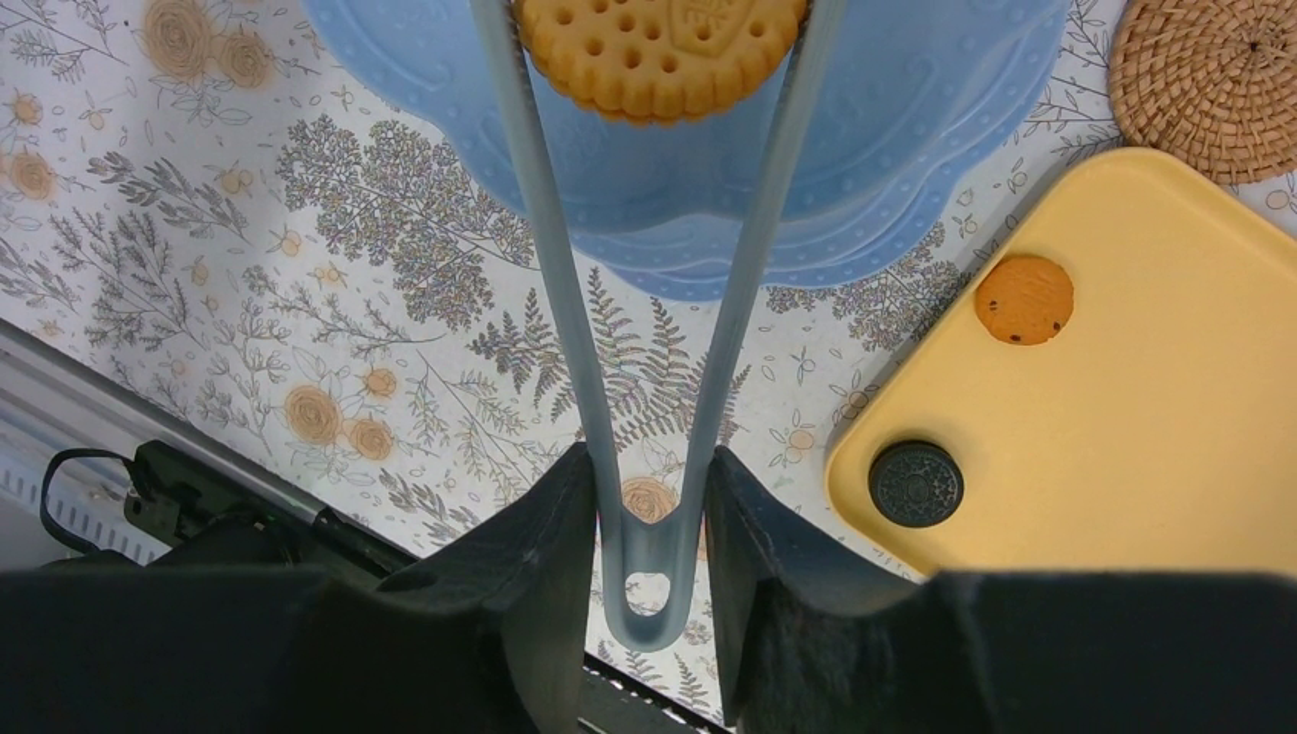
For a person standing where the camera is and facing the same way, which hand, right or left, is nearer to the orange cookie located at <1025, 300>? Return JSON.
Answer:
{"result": "right"}
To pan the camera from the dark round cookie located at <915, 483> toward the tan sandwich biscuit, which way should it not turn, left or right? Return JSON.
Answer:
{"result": "right"}
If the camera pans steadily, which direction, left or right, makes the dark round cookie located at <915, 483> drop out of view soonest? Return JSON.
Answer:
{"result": "left"}
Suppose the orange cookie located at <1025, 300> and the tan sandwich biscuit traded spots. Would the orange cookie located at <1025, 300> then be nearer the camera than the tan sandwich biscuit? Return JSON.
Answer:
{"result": "yes"}
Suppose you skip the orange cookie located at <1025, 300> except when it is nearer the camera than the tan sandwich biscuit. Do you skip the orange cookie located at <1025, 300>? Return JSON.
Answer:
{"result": "yes"}
